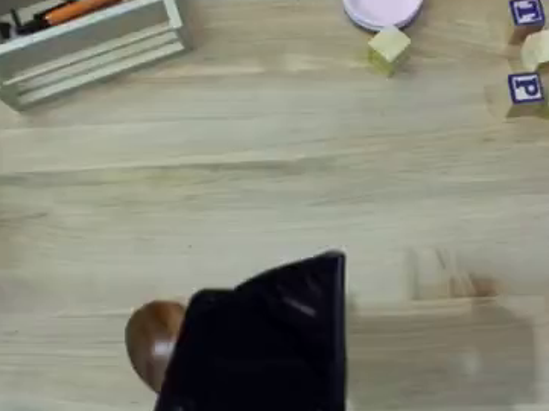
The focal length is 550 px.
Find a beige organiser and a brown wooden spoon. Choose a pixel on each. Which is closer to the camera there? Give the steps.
Beige organiser: at (37, 66), depth: about 54.9 cm
Brown wooden spoon: at (155, 320), depth: about 47.2 cm
Compare the depths: 47.2 < 54.9
Closer: brown wooden spoon
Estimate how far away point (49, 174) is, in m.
0.53
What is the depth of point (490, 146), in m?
0.52
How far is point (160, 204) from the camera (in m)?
0.52
